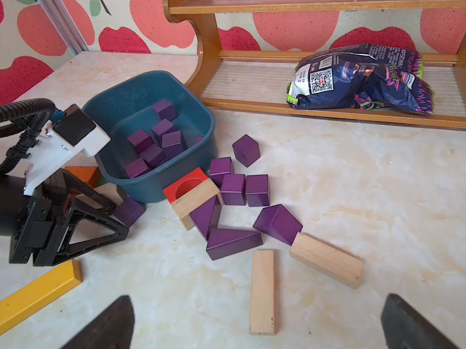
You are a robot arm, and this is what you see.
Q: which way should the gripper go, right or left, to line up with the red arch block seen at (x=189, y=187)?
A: Left
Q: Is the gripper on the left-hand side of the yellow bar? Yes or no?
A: No
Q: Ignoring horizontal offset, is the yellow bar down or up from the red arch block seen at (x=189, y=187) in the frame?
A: Down
